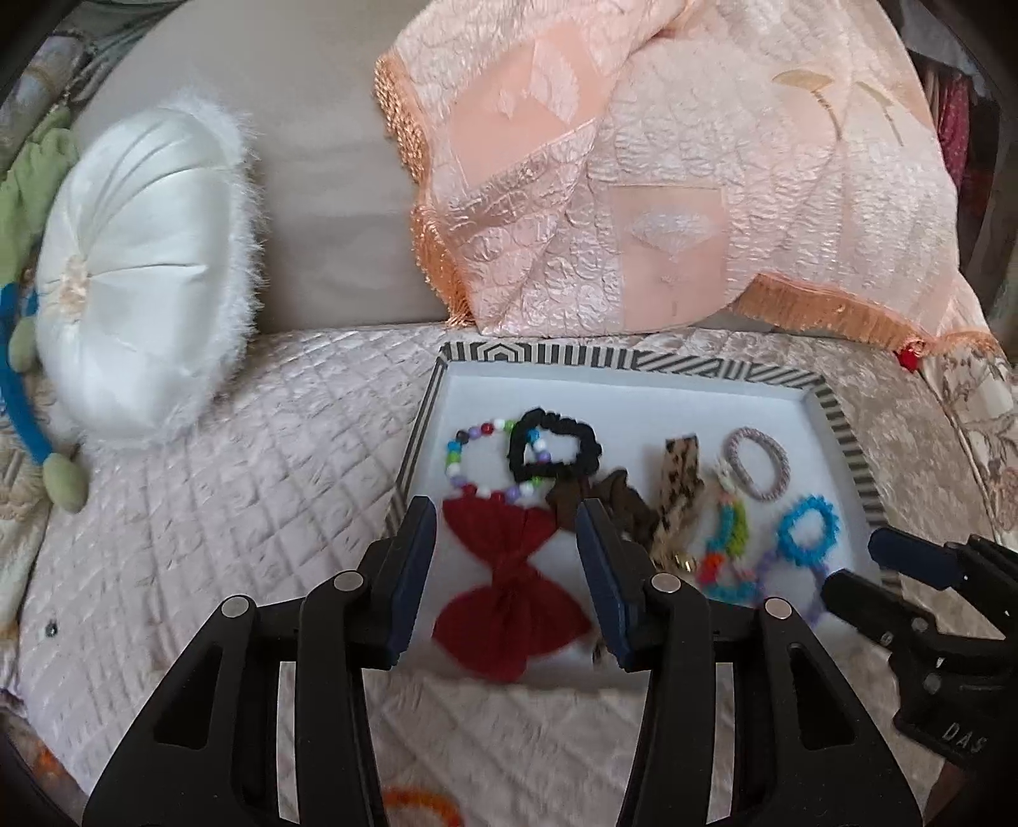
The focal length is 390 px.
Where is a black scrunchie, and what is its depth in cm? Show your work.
Position in the image: (588, 455)
Endpoints: (509, 447), (595, 439)
Apparent size = sqrt((595 - 509)^2 + (447 - 439)^2) = 86 px
Real size ≈ 5.8 cm
Depth = focal length * real size / apparent size = 390 * 5.8 / 86 = 26.3 cm
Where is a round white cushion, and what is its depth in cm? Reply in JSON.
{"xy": [189, 250], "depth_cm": 22.0}
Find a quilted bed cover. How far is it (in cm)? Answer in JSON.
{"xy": [273, 498], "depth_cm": 25.3}
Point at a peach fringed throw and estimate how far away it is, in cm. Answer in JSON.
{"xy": [613, 165], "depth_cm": 27.0}
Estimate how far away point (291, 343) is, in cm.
39.6
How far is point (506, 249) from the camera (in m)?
0.313
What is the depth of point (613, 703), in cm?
16.0
